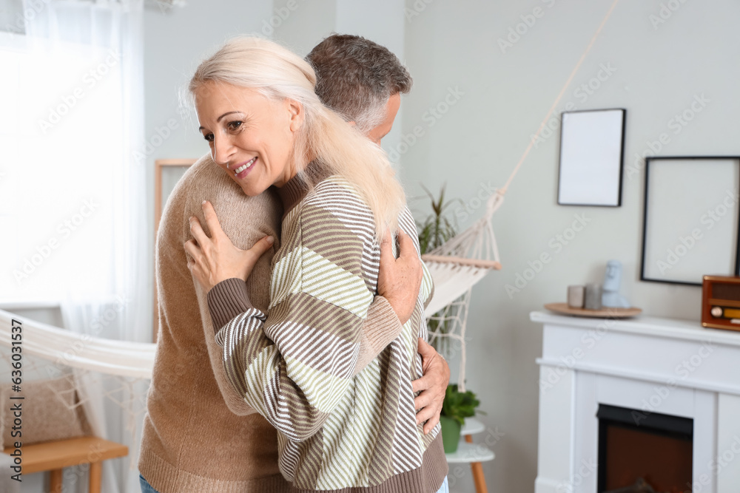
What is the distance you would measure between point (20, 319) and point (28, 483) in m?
1.13

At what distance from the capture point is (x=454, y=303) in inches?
112

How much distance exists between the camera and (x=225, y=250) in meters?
0.87

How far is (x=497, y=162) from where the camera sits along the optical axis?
310 centimetres

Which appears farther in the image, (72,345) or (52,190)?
(52,190)

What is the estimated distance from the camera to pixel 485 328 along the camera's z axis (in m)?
3.15

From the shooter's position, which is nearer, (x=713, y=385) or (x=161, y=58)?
(x=713, y=385)

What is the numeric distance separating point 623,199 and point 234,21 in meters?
2.13

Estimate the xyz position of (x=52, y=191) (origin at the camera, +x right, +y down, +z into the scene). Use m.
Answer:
(-1.39, -0.24, 2.87)

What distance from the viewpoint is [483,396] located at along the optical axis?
318cm

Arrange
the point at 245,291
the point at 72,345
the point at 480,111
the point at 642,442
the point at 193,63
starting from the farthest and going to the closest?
the point at 480,111 > the point at 642,442 > the point at 72,345 > the point at 193,63 > the point at 245,291

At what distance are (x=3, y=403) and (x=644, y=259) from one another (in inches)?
105

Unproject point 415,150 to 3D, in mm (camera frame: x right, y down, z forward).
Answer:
(236, -499, 3400)

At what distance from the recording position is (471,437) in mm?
3018

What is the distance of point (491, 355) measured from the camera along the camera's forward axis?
10.3 ft

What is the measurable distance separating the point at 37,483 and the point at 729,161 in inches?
125

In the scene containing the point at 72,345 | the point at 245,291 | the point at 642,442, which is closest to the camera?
the point at 245,291

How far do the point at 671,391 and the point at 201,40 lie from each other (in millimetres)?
2683

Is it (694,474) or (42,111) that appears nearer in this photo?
(694,474)

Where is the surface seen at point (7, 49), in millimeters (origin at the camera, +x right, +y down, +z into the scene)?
(-1543, -838, 2793)

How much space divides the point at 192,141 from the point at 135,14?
0.64 m

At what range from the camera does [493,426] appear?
3.15m

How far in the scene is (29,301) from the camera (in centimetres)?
285
